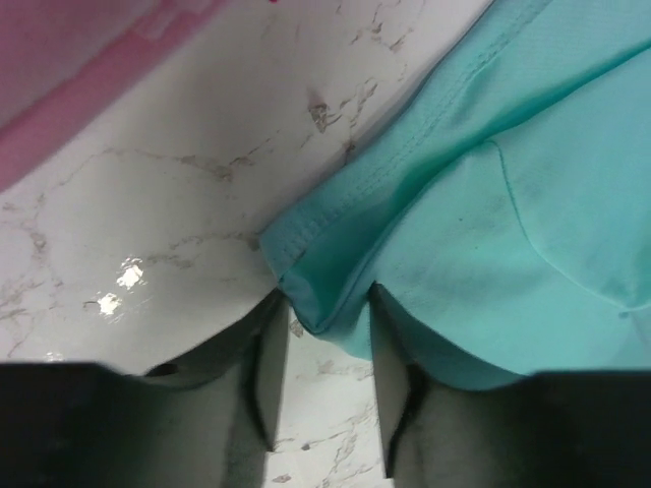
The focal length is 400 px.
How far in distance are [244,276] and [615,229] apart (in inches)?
7.99

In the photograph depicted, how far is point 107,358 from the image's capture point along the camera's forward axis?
0.444 ft

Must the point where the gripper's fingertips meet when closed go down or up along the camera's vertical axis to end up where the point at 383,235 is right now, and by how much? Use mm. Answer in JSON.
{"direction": "up", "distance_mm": 22}

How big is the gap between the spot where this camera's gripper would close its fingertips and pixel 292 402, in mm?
67

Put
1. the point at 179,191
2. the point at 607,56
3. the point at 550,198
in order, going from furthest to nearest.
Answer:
the point at 550,198, the point at 607,56, the point at 179,191

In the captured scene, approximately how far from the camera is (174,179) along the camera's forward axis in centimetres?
11.7

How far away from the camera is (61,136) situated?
3.94 inches

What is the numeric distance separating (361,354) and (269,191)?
0.08m

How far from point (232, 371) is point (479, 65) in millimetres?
125

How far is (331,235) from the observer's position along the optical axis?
142mm

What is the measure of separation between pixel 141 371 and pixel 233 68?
10.9 cm

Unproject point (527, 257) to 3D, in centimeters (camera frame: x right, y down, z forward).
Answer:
(9.6, 0.6, 19.5)

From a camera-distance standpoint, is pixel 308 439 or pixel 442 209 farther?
pixel 308 439

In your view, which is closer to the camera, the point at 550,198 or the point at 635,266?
the point at 550,198

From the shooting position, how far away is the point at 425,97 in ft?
0.44

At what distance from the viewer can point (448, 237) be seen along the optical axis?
0.17 meters

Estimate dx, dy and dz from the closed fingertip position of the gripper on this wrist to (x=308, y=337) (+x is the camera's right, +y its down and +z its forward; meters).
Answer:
(-0.008, 0.020, 0.021)

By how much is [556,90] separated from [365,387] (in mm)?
158

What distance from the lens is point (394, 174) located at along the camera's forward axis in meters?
0.14

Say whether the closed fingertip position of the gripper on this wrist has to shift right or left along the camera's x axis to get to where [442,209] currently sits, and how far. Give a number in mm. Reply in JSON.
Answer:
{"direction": "right", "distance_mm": 45}

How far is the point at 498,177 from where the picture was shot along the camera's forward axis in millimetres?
160

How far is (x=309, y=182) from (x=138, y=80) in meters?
0.06

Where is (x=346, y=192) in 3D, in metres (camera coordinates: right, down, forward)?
(0.005, -0.018, 0.138)

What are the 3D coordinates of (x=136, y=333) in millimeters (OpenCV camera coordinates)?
(-67, 30, 136)

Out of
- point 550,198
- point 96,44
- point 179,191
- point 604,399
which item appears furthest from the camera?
point 550,198

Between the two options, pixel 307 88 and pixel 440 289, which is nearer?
pixel 307 88

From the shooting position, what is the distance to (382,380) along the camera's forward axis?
0.11m
